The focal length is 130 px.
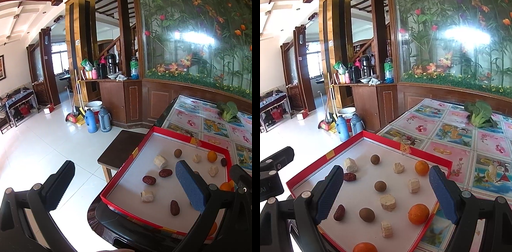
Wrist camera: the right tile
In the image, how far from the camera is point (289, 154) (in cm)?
12.0

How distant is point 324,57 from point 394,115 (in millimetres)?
1524

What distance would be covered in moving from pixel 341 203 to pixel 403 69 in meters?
1.525

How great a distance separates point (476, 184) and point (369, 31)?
5.479 metres

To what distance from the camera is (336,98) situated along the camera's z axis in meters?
2.044

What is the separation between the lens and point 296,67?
274.4cm

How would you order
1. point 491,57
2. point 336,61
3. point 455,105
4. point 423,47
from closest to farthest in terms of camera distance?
point 455,105, point 491,57, point 423,47, point 336,61

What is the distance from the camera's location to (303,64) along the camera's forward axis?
2739 mm

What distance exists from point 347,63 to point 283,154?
2.187 meters

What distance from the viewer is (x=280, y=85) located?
3407 mm

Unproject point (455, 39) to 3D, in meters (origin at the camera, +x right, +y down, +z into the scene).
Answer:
(0.696, -0.873, 1.013)

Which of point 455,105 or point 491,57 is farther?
point 491,57

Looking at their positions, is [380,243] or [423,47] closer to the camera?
[380,243]

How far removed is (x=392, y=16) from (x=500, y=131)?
1543 mm

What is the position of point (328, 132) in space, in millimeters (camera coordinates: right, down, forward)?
(-951, 100, 2066)

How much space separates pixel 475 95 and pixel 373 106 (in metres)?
1.170

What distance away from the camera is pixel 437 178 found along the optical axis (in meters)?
0.094

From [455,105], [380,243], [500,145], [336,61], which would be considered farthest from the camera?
[336,61]

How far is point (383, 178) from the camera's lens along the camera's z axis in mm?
261

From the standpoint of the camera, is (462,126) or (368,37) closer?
(462,126)

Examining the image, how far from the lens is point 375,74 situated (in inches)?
66.73

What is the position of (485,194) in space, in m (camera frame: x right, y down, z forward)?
(0.205, 0.138, 0.193)

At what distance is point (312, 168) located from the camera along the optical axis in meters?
0.261
